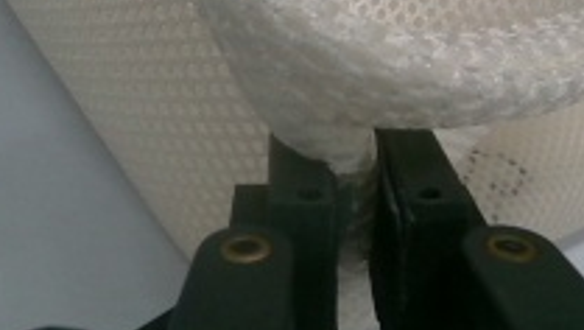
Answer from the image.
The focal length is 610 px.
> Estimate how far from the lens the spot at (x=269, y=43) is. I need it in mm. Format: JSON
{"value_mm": 80}
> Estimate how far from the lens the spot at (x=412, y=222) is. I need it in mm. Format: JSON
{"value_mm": 75}
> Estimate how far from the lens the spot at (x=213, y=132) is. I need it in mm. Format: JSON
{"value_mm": 104}
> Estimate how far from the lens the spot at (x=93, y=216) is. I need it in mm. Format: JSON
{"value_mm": 160}
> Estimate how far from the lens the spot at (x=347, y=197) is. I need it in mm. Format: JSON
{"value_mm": 93}
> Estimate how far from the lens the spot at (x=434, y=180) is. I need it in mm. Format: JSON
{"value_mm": 82}
